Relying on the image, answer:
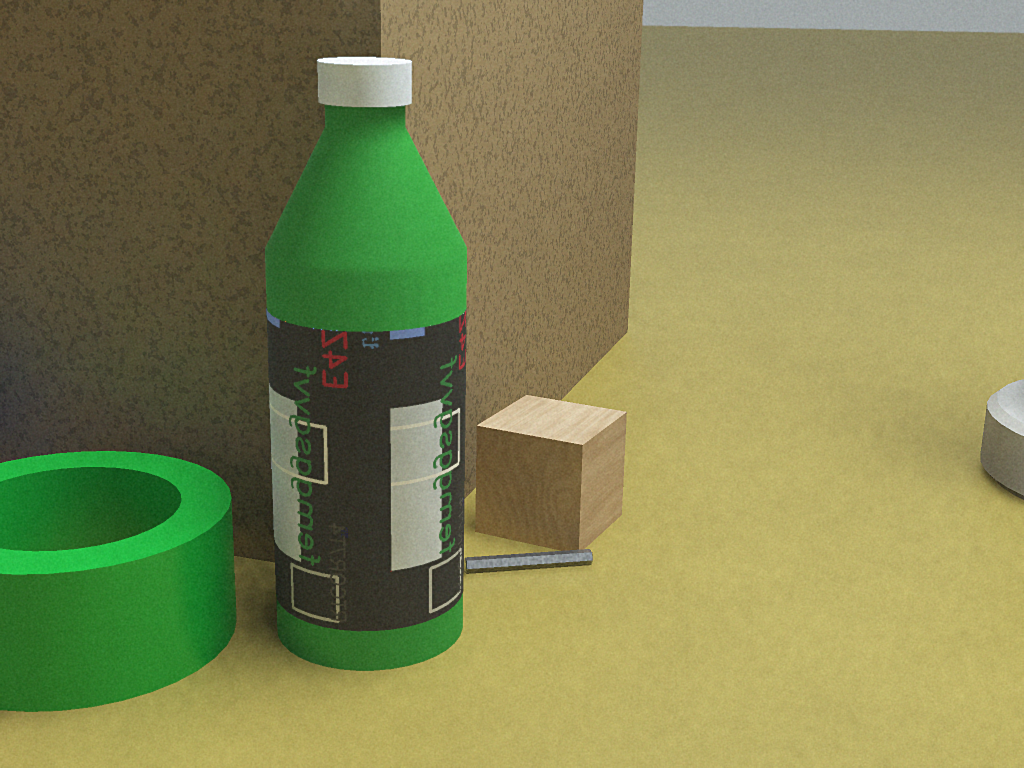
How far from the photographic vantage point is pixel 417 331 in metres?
0.438

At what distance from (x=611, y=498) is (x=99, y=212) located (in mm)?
239

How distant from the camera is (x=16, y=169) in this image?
0.536 meters

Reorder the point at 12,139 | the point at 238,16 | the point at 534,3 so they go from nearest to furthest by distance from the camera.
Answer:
1. the point at 238,16
2. the point at 12,139
3. the point at 534,3

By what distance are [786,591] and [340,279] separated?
0.223 meters

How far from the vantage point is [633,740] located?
16.92 inches

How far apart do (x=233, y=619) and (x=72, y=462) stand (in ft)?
0.294

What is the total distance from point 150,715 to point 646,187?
3.629 feet

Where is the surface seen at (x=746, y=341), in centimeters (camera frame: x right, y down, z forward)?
(15.0, -2.7, 88.2)

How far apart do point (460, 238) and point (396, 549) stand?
0.105 m

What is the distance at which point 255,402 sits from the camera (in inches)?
20.91

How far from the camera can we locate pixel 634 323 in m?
0.920

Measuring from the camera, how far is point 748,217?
4.291ft

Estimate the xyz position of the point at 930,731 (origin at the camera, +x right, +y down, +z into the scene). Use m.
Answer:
(0.133, 0.111, 0.438)

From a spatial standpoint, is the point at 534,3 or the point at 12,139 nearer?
the point at 12,139

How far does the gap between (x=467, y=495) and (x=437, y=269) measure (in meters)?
0.203

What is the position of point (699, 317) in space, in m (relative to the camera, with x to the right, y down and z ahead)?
(0.128, -0.045, 0.939)

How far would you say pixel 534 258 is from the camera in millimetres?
679

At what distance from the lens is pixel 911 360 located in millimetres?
848

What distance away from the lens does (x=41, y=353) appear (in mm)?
557

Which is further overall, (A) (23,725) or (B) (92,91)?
(B) (92,91)

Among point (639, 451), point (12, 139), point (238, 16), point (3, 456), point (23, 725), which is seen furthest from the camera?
point (639, 451)
